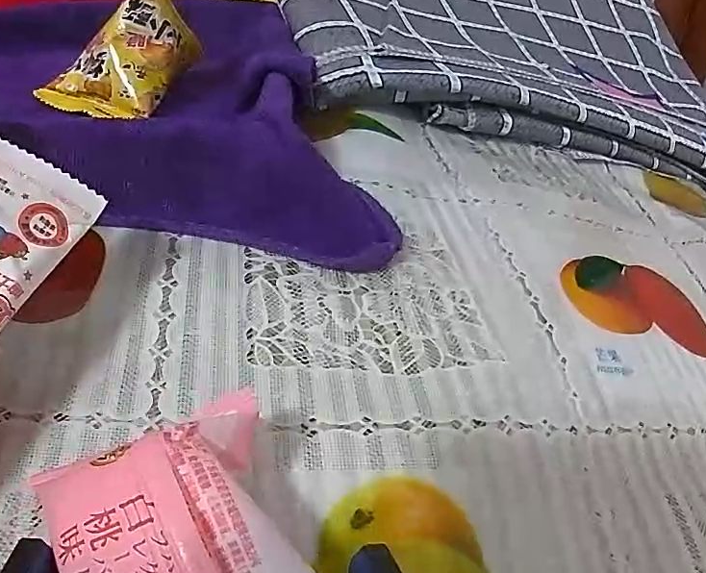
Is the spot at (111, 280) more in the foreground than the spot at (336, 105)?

Yes

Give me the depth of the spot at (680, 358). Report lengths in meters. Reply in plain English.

0.205m from the camera.

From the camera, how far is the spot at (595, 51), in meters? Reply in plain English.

It's 0.404m away.

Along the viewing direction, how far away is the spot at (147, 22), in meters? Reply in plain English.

About 0.254m.

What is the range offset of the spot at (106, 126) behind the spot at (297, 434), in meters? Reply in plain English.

Looks like 0.036m.

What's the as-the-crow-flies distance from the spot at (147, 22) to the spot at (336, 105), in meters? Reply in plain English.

About 0.101m apart.

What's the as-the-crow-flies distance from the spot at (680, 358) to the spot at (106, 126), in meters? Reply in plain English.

I'd say 0.222m.

